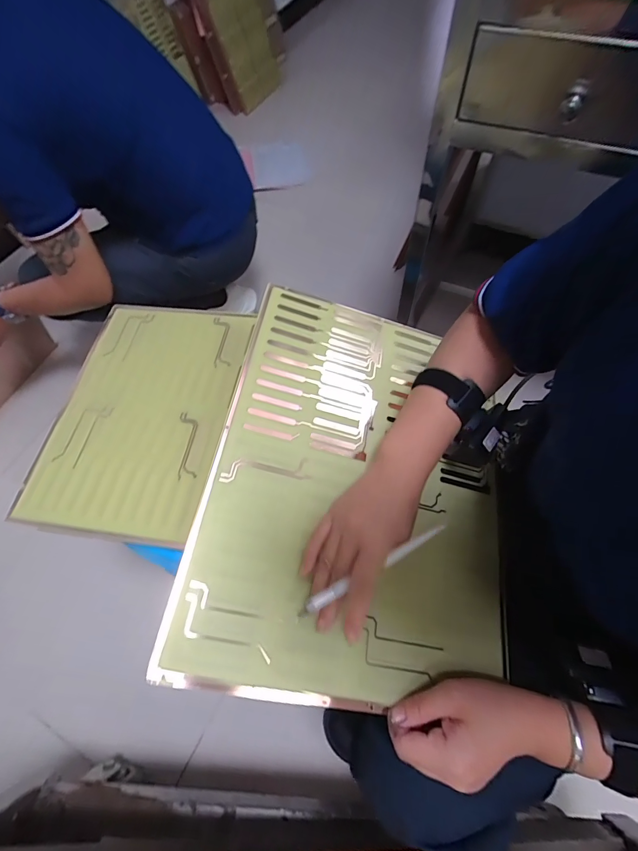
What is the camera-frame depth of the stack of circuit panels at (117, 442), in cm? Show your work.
Opposite edges: (170, 310), (95, 534)
Real span parallel to the image plane ≈ 30.6 cm
Span in the image = √((170 − 95)² + (534 − 310)²) = 236 px
Focal length ≈ 370 px
Distance from the camera = focal length × real span ÷ span in the image = 370 × 30.6 ÷ 236 = 48.0 cm
